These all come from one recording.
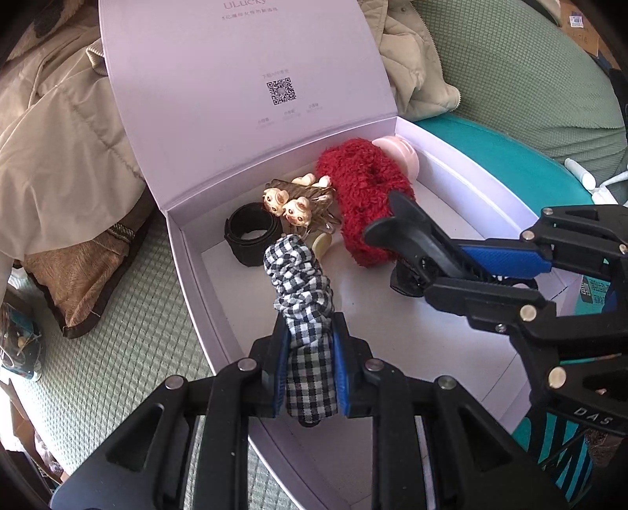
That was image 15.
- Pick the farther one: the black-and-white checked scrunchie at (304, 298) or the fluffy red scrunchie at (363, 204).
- The fluffy red scrunchie
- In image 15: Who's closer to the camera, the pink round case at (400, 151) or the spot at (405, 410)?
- The spot at (405, 410)
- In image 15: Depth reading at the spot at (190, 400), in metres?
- 0.063 m
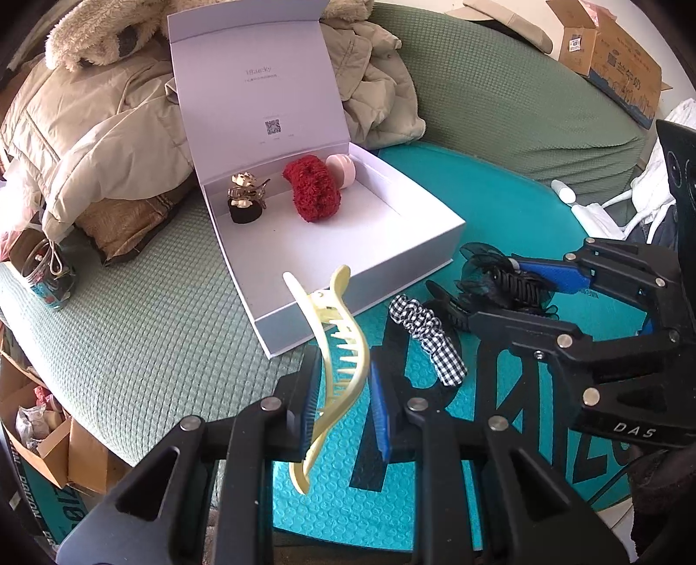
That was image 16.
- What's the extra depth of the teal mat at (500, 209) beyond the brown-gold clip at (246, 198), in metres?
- 0.099 m
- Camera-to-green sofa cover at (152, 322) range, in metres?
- 0.234 m
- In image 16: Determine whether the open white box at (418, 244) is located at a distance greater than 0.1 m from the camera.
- Yes
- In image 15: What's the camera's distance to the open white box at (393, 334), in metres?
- 0.147 m
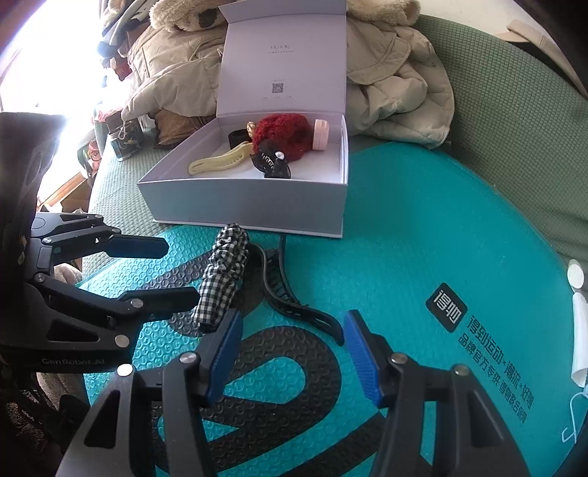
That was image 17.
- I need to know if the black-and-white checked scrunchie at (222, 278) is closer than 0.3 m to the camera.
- Yes
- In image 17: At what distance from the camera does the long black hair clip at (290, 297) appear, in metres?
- 0.165 m
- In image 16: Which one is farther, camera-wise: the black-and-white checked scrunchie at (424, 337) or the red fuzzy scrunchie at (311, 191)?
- The red fuzzy scrunchie
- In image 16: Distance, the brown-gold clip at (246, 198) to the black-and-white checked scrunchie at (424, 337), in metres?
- 0.245 m
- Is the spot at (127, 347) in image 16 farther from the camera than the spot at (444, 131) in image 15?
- No
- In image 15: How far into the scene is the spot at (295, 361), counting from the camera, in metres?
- 0.099 m
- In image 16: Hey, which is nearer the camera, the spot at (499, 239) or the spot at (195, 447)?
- The spot at (195, 447)
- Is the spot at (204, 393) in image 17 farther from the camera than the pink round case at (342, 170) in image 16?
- No
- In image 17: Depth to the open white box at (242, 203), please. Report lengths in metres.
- 0.204 m
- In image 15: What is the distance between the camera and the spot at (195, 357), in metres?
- 0.147 m
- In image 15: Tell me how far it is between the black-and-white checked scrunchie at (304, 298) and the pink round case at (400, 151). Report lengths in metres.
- 0.145 m
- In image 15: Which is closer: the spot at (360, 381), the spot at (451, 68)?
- The spot at (360, 381)
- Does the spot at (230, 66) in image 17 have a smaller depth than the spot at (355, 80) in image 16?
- Yes
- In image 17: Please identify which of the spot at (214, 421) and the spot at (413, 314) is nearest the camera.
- The spot at (214, 421)
